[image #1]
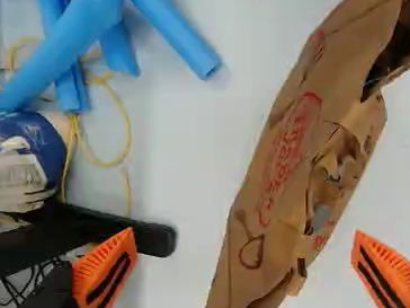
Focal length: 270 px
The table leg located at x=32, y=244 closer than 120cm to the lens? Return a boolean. True
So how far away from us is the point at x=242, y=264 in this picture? Looking through the camera, the point at x=242, y=264 is about 28.7cm away.
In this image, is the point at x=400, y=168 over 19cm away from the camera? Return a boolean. True
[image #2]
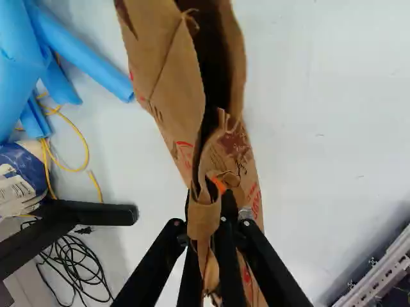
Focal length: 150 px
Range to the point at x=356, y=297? Looking through the camera, the point at x=356, y=297 is about 41.6cm away.
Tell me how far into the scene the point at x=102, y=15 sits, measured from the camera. The camera sees the point at x=102, y=15 at a depth of 38.6cm.
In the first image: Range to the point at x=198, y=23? The distance from the camera to the point at x=198, y=23 is 59.4cm.
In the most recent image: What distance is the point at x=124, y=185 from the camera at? By my estimate, the point at x=124, y=185 is 51.2cm from the camera.
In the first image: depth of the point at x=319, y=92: The z-distance from the camera to the point at x=319, y=92 is 27.9cm.
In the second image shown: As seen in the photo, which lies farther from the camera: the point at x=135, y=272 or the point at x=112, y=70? When the point at x=135, y=272 and the point at x=112, y=70 are compared by camera distance, the farther is the point at x=112, y=70.
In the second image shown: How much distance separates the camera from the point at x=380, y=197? Measured from the camera, the point at x=380, y=197 is 40.6cm away.
